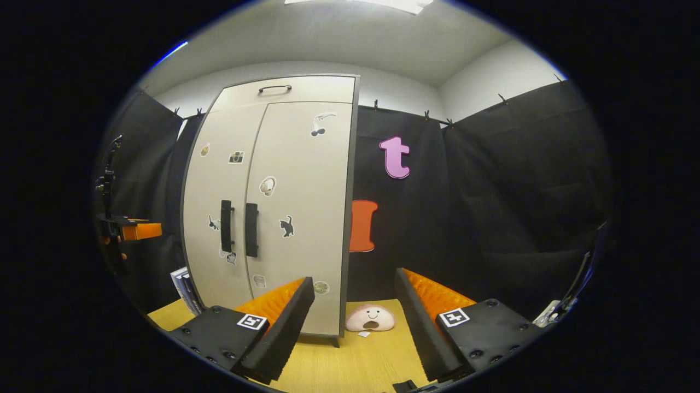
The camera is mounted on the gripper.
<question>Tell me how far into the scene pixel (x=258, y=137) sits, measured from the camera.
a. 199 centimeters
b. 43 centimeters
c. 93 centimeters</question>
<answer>b.</answer>
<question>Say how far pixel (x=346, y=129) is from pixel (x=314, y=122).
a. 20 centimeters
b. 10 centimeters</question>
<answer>b.</answer>
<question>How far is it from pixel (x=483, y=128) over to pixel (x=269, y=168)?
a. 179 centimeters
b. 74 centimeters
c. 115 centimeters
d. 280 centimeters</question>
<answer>c.</answer>
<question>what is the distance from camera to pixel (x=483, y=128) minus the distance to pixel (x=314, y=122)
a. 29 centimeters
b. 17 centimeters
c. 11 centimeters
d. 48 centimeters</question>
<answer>a.</answer>
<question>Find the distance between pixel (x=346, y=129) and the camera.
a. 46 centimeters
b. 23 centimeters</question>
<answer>a.</answer>
